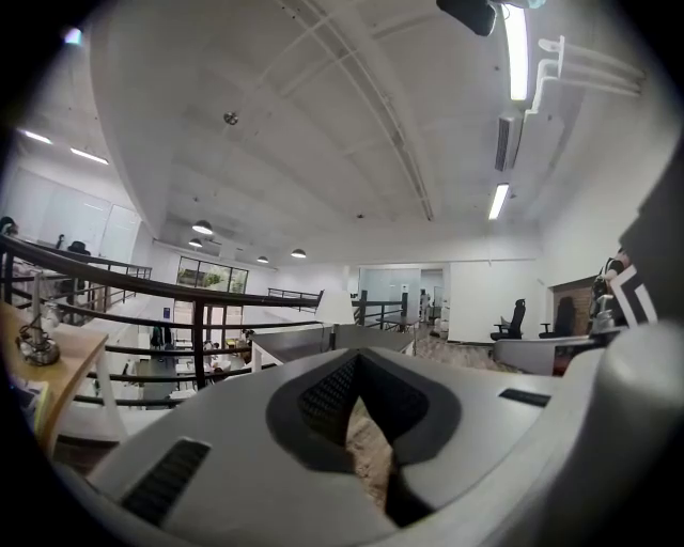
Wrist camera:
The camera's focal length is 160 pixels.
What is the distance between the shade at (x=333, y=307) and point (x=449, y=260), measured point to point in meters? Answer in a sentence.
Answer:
The shade at (x=333, y=307) and point (x=449, y=260) are 4.16 metres apart.
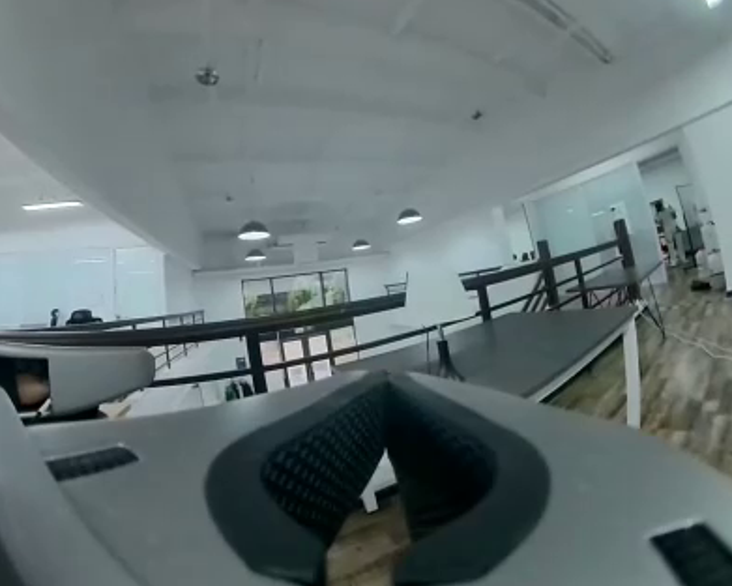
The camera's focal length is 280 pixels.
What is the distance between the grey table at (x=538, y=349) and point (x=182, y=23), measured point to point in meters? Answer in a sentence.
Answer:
The grey table at (x=538, y=349) and point (x=182, y=23) are 3.56 metres apart.
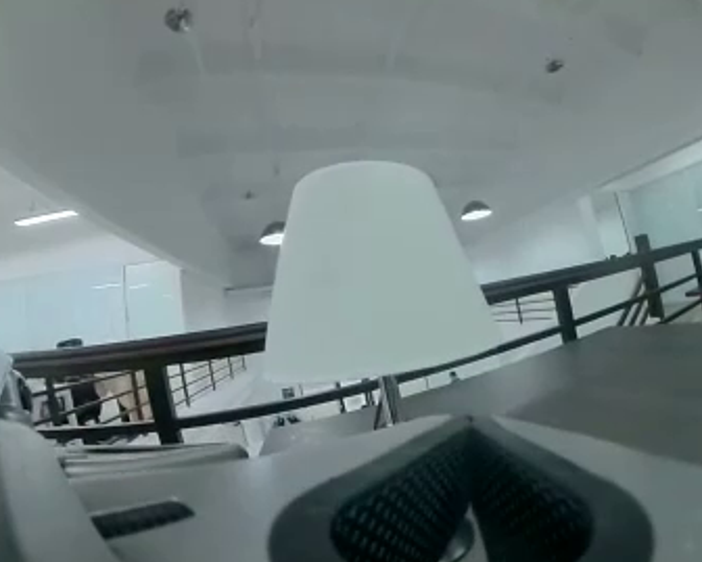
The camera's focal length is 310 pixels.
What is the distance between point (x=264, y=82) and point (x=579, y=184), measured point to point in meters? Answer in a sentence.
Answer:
Point (x=264, y=82) and point (x=579, y=184) are 4.33 metres apart.
